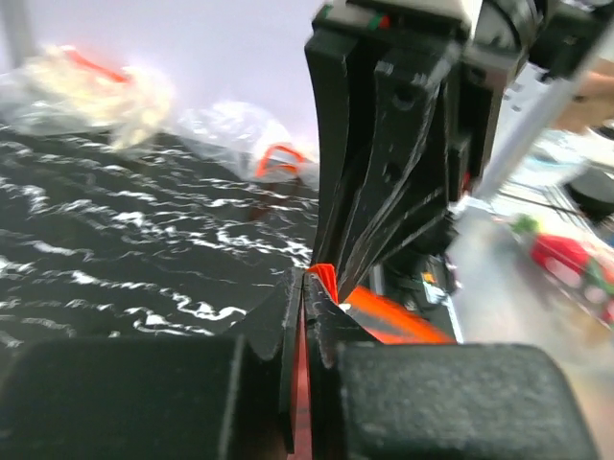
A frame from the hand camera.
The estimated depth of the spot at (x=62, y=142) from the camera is 651 mm.
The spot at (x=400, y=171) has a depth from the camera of 149 mm.
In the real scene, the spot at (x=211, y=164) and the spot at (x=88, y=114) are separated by 236 mm, point to point.
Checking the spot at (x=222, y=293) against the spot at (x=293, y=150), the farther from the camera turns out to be the spot at (x=293, y=150).
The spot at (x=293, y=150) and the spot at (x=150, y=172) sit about 265 mm from each other.
